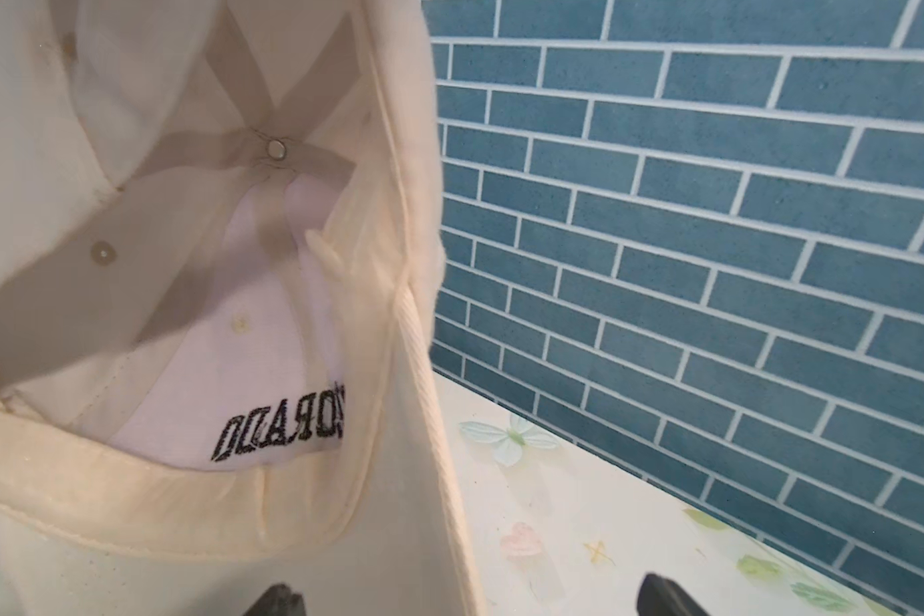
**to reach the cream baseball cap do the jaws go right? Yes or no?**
no

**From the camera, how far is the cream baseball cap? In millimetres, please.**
about 173 mm

